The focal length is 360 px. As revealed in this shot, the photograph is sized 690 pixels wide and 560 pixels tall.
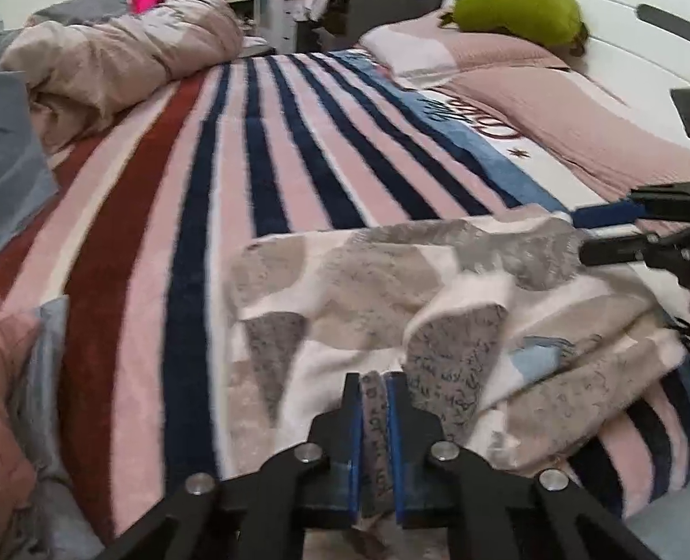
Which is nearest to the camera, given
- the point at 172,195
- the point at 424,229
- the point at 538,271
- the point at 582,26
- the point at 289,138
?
the point at 538,271

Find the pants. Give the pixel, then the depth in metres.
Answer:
(377, 294), 0.174 metres

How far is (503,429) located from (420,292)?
0.272 feet

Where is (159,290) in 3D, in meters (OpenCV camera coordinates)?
(-0.139, 0.007, 0.239)

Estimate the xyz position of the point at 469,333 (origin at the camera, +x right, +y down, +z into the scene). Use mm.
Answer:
(55, 24, 148)

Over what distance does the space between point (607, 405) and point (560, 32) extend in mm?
940

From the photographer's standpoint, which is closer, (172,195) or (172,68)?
(172,195)

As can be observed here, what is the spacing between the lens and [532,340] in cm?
15.4

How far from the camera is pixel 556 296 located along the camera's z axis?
179mm

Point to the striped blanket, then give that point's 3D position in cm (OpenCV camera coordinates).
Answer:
(261, 179), at (-9.3, -11.1, 37.1)

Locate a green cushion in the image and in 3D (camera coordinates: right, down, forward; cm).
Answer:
(514, 15), at (41.7, -69.1, 64.2)

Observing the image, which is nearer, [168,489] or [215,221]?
[168,489]

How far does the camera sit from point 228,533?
63mm

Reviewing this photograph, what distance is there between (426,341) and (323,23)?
2.167 m

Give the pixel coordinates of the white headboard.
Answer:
(664, 18)

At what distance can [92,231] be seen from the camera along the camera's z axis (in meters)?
0.293

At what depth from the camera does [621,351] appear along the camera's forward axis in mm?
147

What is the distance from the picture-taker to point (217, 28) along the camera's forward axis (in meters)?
0.799

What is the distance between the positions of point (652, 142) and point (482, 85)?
374 mm

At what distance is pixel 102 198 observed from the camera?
1.115ft

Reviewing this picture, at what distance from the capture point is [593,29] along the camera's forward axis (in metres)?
0.612
